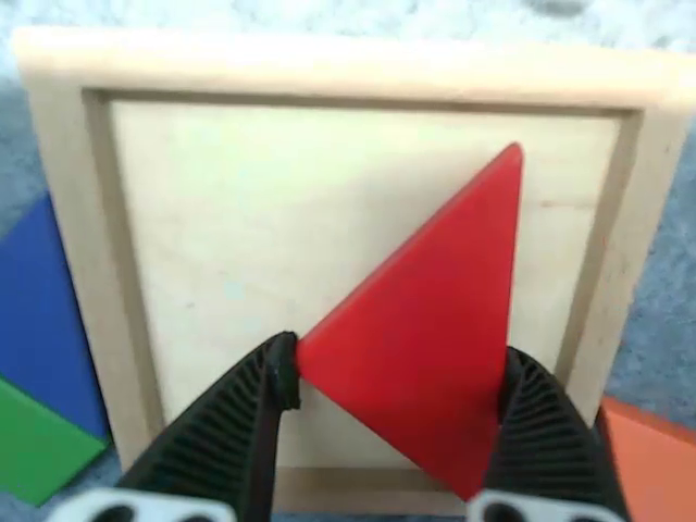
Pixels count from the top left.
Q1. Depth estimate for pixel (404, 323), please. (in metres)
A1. That's 0.104 m.

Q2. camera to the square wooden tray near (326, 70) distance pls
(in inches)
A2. 3.4 in from the camera.

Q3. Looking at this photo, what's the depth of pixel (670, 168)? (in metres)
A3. The camera is 0.092 m from pixel (670, 168).

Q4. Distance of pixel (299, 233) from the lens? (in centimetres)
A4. It's 10.7 cm away.

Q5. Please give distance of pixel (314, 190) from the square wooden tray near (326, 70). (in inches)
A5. 1.0 in

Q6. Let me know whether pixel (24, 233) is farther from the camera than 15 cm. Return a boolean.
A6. false

